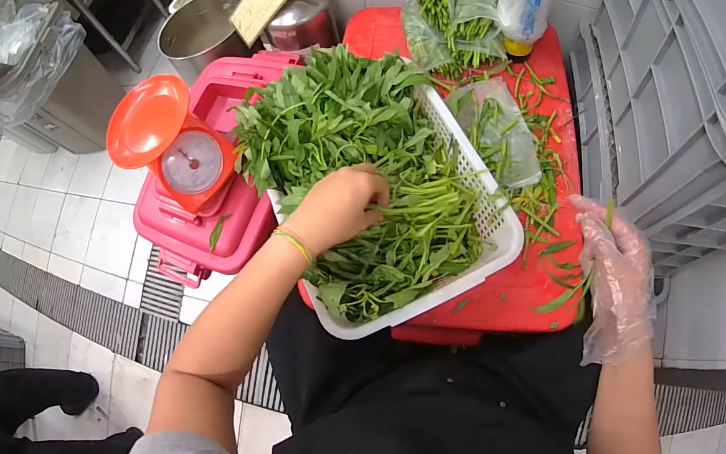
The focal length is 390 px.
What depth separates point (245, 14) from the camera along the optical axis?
2.475ft

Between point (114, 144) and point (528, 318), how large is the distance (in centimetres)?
71.8

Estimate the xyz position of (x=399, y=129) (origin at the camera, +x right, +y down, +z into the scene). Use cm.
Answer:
(5.8, -15.5, 59.5)

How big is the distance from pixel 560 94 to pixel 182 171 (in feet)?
2.38

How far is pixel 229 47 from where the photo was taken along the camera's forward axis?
0.85 metres

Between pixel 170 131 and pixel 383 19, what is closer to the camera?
pixel 170 131

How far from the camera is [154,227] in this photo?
67.7cm

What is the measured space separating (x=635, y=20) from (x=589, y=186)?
1.087 ft

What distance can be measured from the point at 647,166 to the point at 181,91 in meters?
0.69

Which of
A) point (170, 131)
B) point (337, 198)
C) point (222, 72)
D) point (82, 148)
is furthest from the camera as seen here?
point (82, 148)

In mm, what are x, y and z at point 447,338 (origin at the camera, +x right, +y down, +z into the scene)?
(148, 199, 651)

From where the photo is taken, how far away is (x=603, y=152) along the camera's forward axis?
576mm

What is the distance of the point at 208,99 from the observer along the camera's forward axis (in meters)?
0.72

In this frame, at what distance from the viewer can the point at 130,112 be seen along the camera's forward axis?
522 millimetres

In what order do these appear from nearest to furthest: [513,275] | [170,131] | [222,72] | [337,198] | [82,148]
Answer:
[337,198] → [170,131] → [513,275] → [222,72] → [82,148]

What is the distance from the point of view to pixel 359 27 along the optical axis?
2.536 feet

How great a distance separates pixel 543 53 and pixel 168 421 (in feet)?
2.92

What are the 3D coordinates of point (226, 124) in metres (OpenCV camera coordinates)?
(-0.281, -0.207, 0.732)

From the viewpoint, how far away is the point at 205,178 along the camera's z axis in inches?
24.47

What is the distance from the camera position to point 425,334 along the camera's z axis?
0.66 m

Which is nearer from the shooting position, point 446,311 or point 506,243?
point 506,243

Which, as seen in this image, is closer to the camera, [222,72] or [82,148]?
[222,72]

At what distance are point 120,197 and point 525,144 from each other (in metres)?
1.52
